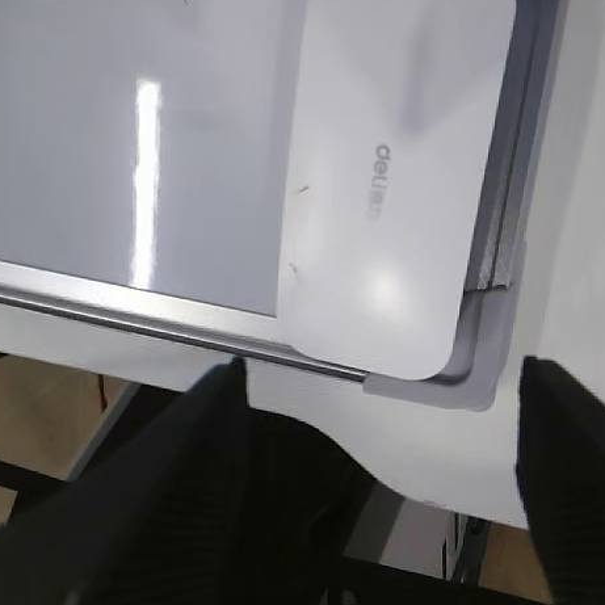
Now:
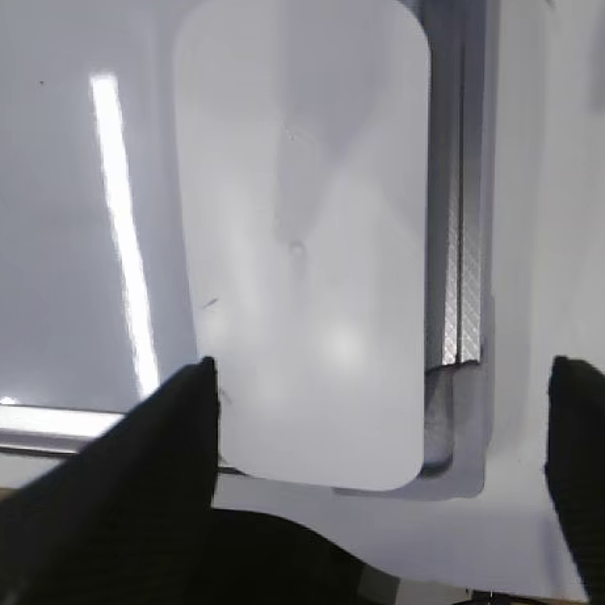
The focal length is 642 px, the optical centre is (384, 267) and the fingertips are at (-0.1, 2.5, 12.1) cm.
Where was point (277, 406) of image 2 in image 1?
[335, 296]
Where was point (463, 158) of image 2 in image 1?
[521, 122]
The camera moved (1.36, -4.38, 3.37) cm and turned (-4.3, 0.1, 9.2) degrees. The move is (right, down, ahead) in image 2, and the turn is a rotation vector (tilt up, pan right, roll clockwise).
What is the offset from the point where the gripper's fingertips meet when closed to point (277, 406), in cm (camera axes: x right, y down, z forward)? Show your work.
Match in image 1: (335, 296)
Lens distortion: small
Without the rotation = (335, 296) rotated by (4.3, -0.1, -9.2) degrees = (335, 256)
Parallax in y = 256 - 406 = -150 px
Pixels from centre = 256 - 267 = -11 px
Depth = (focal length · move down - pixels from centre · move ahead) / parallax = (642 · (-4.38) - (-11) · 3.37) / (-150) = (-2811.96 - (-37.07)) / (-150) = -2774.89 / (-150) = 18.5 cm
Right of the camera = (x - centre x) · depth / focal length = (277 - 384) · 18.5 / 642 = -3.1 cm
Down from the camera = (y - centre y) · depth / focal length = (406 - 267) · 18.5 / 642 = 4.0 cm
Offset = (right, down, depth) - fingertips = (-3.1, 4.0, 18.5) - (-0.1, 2.5, 12.1) = (-3.0, 1.5, 6.4) cm
If I closed now, would that point be between the fingertips? no
